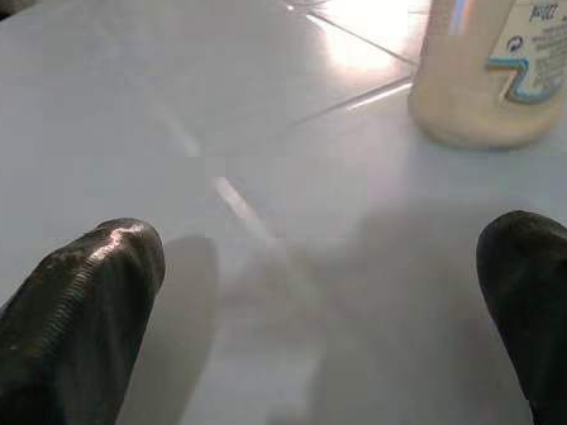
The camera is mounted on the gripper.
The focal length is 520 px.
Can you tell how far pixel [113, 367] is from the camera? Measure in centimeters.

About 7.8 cm

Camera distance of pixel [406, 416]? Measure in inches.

About 3.7 in

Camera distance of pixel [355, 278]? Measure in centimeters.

About 12.2 cm

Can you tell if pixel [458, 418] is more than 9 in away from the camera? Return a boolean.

False

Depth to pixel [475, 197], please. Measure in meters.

About 0.149 m

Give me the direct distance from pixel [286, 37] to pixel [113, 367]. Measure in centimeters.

About 21.4 cm

